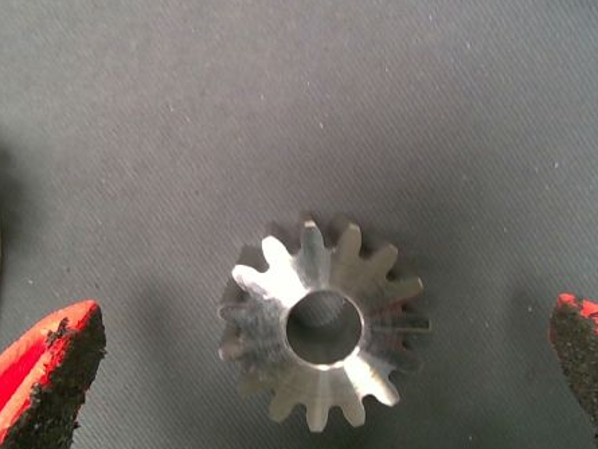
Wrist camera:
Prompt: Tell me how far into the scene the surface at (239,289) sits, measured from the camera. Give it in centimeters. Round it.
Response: 11

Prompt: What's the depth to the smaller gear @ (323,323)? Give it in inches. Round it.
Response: 5

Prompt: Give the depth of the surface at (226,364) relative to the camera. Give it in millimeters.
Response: 129

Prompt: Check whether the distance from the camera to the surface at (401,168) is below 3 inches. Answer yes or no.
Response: No

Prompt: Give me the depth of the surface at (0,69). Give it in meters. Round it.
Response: 0.12

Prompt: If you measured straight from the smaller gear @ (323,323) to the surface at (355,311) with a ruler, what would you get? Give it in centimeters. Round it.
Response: 2

